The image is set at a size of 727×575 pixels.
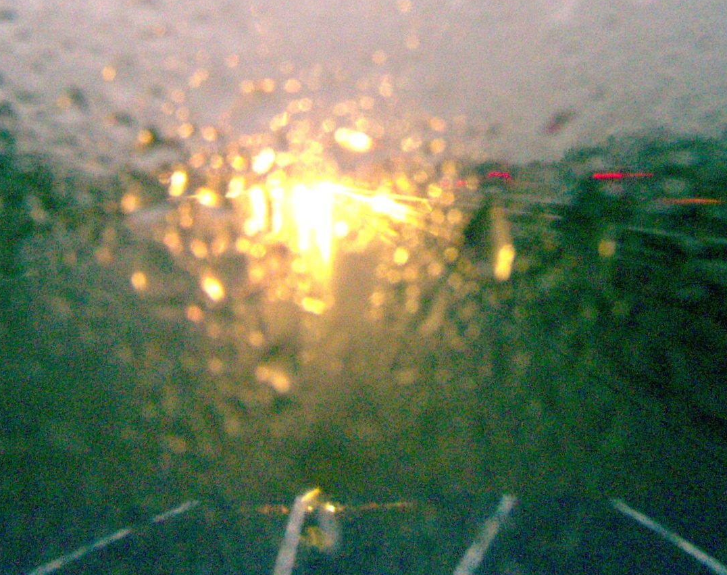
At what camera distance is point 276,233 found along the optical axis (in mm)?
3666

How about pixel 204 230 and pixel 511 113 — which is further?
pixel 511 113

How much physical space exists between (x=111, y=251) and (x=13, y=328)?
8.35 m

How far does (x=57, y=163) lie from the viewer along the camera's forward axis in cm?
3028

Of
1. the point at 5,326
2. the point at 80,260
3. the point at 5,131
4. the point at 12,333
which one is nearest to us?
the point at 12,333

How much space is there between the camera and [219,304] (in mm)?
8390

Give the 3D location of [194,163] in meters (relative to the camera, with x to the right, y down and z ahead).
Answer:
(-20.54, -14.72, 70.75)

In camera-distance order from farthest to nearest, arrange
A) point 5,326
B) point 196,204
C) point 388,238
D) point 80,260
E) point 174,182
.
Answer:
point 174,182, point 196,204, point 388,238, point 80,260, point 5,326

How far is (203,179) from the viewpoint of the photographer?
65.4 meters

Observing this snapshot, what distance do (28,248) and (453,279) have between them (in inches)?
479

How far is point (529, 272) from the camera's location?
9.72 meters

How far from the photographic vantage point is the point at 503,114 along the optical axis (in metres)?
56.3

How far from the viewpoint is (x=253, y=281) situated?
32.7 ft

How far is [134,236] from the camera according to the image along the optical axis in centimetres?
1896

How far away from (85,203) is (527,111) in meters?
40.3

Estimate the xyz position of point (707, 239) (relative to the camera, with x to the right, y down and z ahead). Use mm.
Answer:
(3819, -591, 7390)

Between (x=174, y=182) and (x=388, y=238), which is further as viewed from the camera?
(x=174, y=182)

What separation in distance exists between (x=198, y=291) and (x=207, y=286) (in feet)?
1.40

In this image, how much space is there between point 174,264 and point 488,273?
6.33 metres

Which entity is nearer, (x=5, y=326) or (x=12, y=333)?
(x=12, y=333)

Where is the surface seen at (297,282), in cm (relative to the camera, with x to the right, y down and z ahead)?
(-112, -10, 985)

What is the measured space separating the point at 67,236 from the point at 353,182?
38292mm

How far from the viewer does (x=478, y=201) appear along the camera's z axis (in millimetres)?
16713
